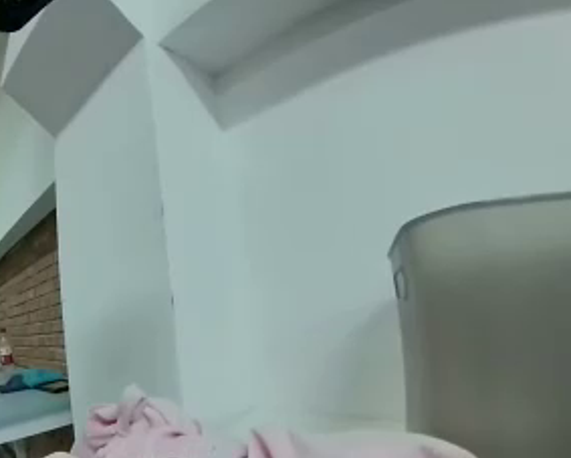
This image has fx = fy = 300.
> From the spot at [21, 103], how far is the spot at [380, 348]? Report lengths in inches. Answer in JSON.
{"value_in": 37.8}
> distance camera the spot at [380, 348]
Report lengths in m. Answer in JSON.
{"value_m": 0.451}
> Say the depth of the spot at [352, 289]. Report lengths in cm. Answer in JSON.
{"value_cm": 48.6}
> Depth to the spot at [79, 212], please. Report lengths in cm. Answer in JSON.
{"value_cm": 55.3}
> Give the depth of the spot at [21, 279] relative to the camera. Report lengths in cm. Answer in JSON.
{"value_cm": 113.2}
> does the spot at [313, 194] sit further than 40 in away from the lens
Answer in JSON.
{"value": false}
